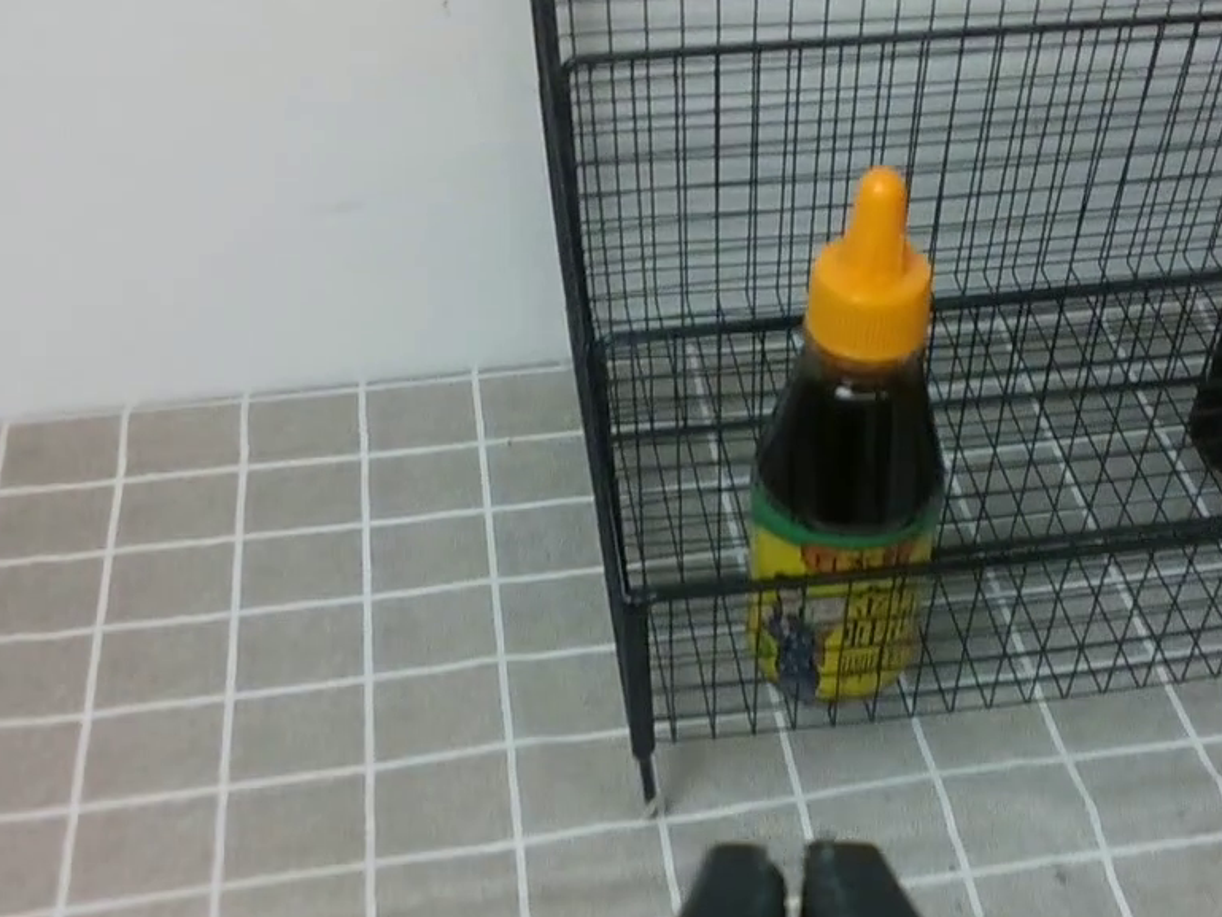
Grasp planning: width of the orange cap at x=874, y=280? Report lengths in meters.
Somewhere near 0.029 meters.
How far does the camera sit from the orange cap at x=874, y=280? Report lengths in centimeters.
Depth: 35.4 centimeters.
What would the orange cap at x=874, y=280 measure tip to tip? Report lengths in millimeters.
around 47 millimeters
